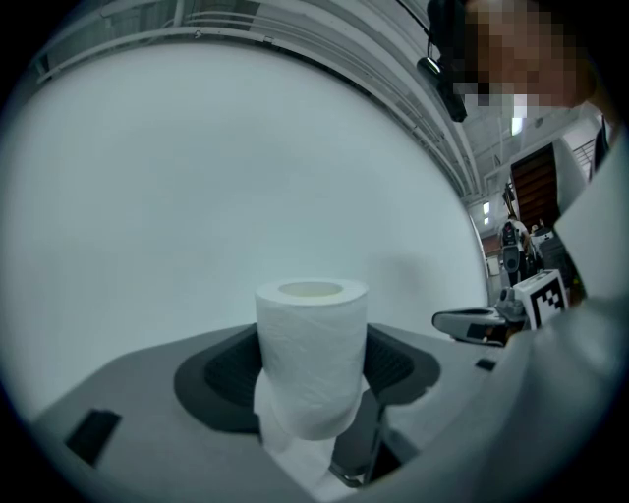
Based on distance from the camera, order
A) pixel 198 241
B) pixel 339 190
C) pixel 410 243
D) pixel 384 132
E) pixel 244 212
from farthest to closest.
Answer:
pixel 384 132 > pixel 410 243 > pixel 339 190 > pixel 244 212 > pixel 198 241

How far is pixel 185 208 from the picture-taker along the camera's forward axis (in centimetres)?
12.7

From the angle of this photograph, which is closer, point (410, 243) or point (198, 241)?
point (198, 241)

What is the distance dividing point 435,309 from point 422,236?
0.700 feet

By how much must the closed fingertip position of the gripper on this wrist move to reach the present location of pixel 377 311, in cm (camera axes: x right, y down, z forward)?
(9.4, 4.4, 11.0)

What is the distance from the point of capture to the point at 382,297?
233 millimetres

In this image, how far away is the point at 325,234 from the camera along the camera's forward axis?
0.681ft

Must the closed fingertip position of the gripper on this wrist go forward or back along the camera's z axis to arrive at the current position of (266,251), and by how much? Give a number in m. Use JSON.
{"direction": "forward", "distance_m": 0.052}

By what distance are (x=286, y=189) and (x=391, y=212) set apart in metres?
0.251

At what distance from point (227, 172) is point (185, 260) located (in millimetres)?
119

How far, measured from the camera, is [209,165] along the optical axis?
15.0 cm

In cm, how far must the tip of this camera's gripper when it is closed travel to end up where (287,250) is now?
9.4

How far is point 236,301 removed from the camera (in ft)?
0.436

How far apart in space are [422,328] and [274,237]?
0.370m

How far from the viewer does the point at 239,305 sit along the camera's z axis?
13.3 centimetres

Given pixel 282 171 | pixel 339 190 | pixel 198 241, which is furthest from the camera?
pixel 339 190

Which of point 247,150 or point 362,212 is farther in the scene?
point 362,212

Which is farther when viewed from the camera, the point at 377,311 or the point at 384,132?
the point at 384,132

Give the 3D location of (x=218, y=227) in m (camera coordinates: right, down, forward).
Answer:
(-0.103, -0.026, 0.142)

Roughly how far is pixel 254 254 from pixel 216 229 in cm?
4.9

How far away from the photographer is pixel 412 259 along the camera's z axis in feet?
1.027

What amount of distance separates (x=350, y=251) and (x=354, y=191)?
0.128 m

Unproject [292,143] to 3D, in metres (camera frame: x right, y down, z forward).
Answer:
(-0.040, -0.191, 0.226)

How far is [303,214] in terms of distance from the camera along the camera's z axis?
7.79 inches

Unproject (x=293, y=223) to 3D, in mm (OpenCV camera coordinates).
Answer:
(-28, -37, 187)

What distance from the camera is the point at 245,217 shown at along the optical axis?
158 millimetres

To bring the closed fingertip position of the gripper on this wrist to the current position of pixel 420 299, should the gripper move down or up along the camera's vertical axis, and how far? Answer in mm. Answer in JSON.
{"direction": "down", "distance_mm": 57}
